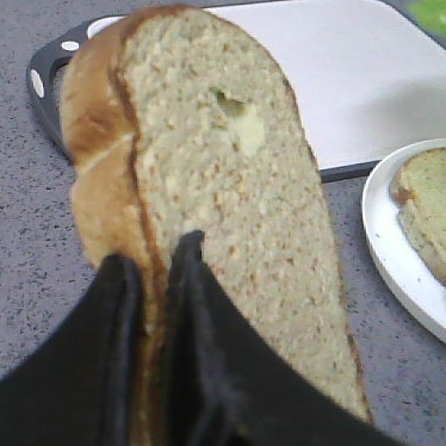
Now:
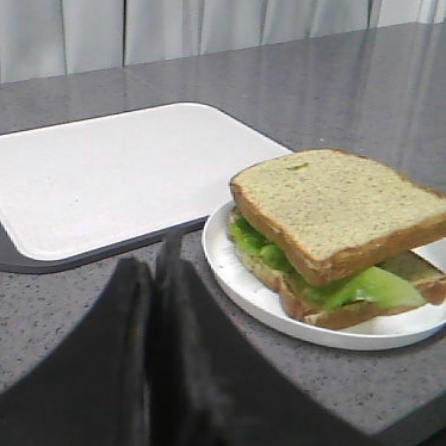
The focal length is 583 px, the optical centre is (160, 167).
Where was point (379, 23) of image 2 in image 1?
out of view
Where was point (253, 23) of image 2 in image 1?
out of view
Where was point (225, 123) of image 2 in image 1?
[404, 31]
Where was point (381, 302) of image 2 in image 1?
out of view
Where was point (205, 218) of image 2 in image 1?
[364, 166]
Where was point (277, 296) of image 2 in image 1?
out of view
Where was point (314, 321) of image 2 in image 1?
out of view
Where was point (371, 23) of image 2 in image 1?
out of view
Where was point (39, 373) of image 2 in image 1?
on the gripper
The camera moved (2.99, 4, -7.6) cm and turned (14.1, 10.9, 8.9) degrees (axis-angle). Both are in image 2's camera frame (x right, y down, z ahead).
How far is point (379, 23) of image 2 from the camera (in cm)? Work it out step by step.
Same point in image 1: out of view, so can't triangulate
Depth by eye: about 113.3 cm
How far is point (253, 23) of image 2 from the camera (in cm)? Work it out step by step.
Same point in image 1: out of view, so can't triangulate
Depth by eye: about 96.8 cm
